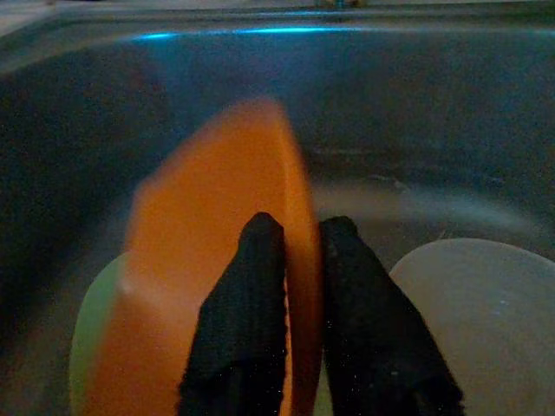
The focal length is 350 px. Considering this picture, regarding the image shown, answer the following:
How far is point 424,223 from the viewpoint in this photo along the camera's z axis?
12.80 inches

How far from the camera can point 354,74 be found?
28.2 centimetres

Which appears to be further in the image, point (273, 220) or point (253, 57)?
point (253, 57)

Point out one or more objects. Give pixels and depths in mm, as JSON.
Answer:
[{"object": "pale round plate", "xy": [473, 321], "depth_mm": 241}]

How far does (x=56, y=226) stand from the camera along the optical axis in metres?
0.287

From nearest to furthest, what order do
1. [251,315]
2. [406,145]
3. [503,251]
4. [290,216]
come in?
1. [251,315]
2. [290,216]
3. [503,251]
4. [406,145]

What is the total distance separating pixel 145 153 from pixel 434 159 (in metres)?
0.270

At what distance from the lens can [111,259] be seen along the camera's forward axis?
302 millimetres

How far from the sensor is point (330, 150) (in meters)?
0.329

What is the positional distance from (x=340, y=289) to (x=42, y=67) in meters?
0.296

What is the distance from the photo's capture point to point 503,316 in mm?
241

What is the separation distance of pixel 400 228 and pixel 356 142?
9.1 cm

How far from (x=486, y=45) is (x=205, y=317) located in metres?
0.285

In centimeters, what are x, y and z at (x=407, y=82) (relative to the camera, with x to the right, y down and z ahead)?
(10.4, -9.9, 27.7)

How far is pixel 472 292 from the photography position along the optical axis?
0.255m

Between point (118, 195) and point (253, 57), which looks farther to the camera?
point (118, 195)

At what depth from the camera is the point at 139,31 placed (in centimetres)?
28.6

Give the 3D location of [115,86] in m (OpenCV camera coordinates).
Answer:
(-0.137, -0.101, 0.291)
